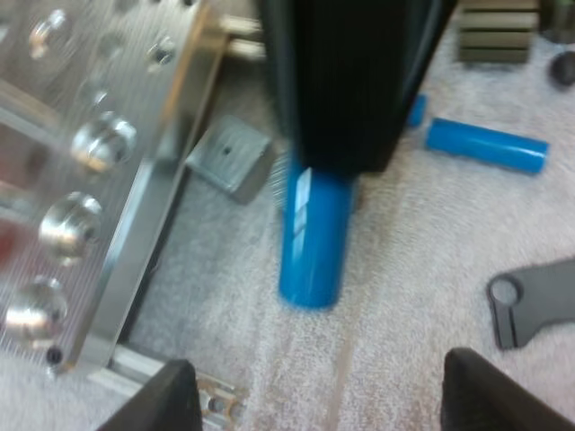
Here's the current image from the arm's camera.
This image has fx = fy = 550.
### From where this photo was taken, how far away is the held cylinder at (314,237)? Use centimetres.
13.5 cm

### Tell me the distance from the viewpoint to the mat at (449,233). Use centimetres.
31.4 cm

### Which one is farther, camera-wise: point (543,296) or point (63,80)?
point (63,80)

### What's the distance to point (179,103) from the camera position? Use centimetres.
32.5 cm

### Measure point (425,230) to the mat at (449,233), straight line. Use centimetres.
1.4 cm

